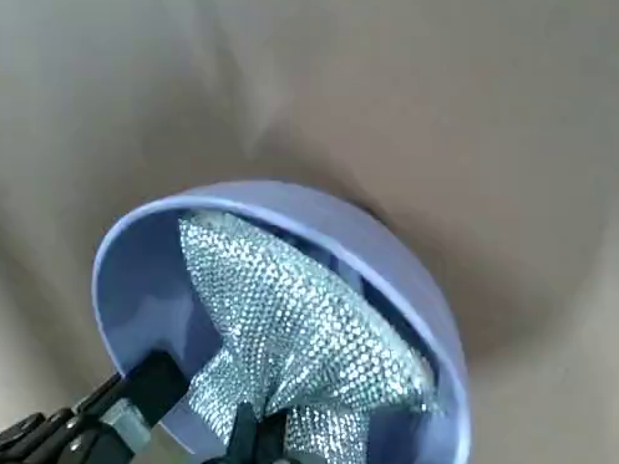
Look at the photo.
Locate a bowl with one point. 267,199
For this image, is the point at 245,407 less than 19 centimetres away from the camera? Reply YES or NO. YES
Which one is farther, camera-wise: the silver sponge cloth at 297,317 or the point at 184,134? the point at 184,134
